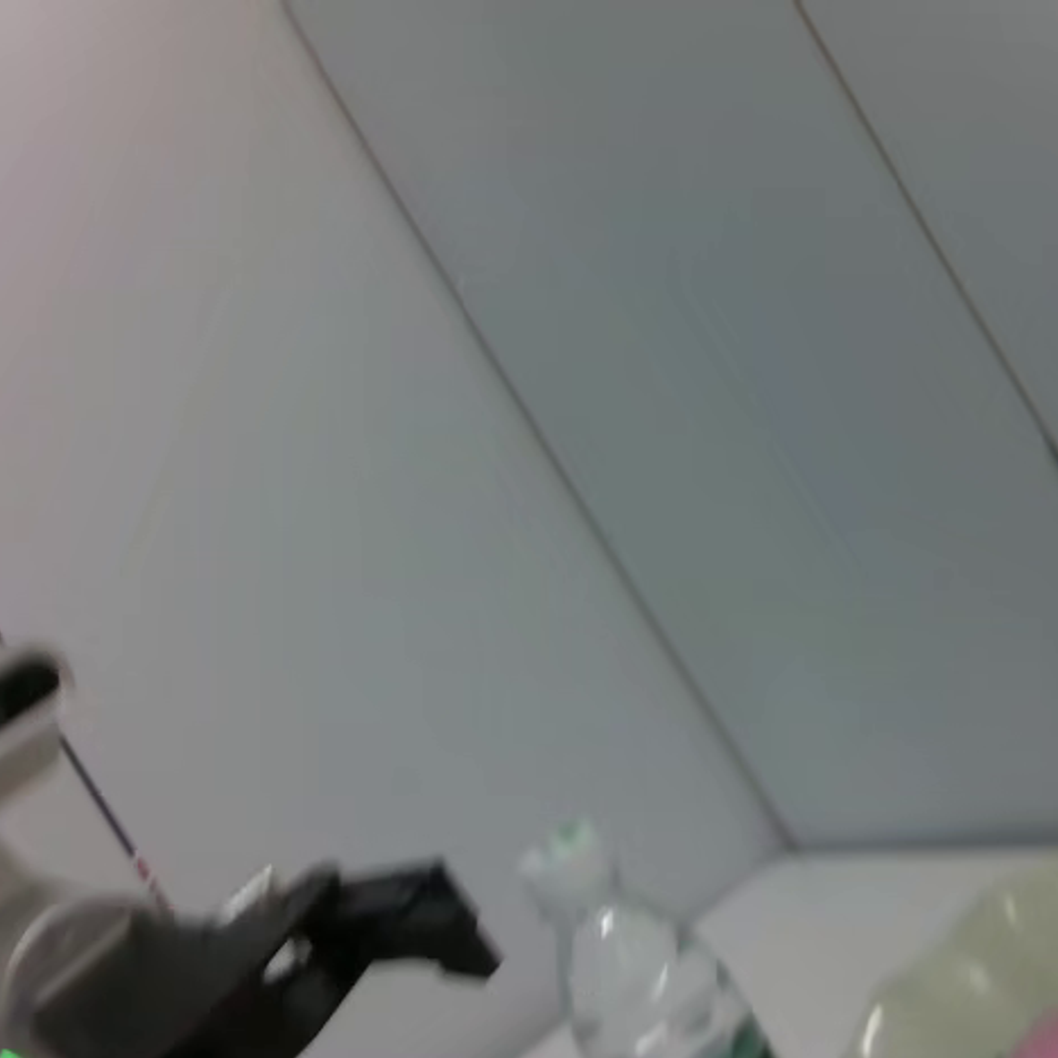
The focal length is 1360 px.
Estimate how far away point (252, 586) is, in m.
0.87
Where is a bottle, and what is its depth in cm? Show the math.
Pixel: (656, 1007)
Edges: (570, 1026), (698, 940)
Apparent size = √((698 − 570)² + (1026 − 940)²) = 154 px
Actual size ≈ 5.3 cm
Distance from the camera = focal length × actual size ÷ apparent size = 1360 × 5.3 ÷ 154 = 46.8 cm
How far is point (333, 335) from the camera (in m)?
0.92
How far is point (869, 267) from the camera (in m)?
0.64
